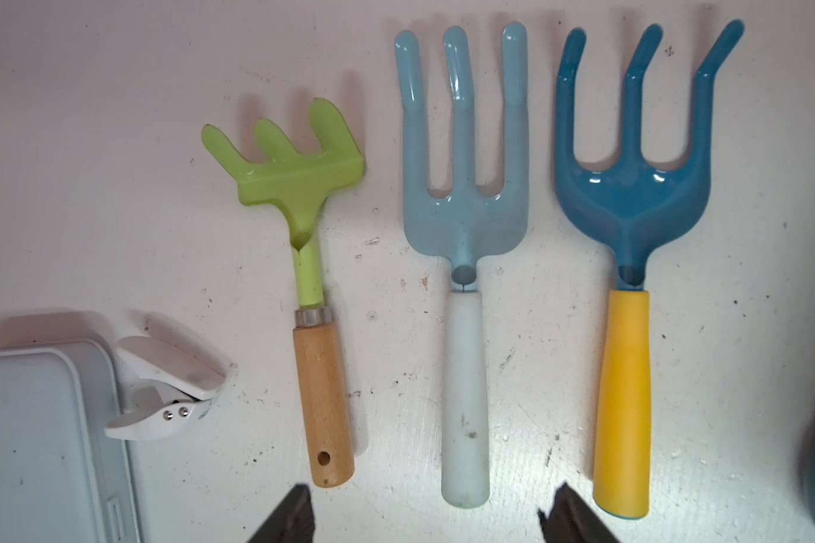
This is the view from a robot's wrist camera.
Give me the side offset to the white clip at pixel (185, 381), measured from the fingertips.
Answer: 13.0cm to the left
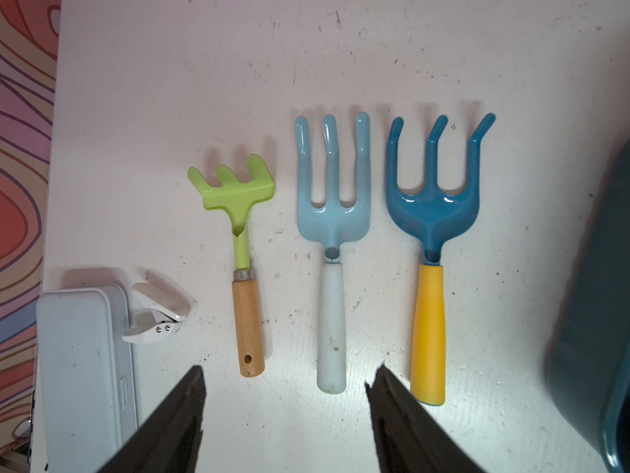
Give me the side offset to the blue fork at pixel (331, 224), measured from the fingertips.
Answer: 4.0cm to the right
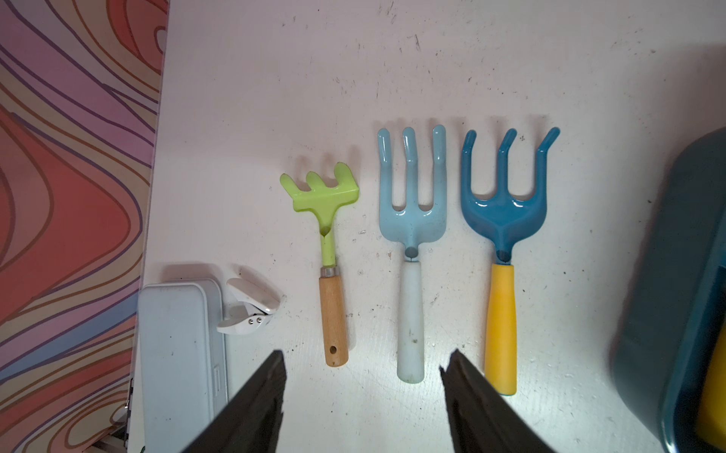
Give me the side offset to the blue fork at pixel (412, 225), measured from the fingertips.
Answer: 4.7cm to the right
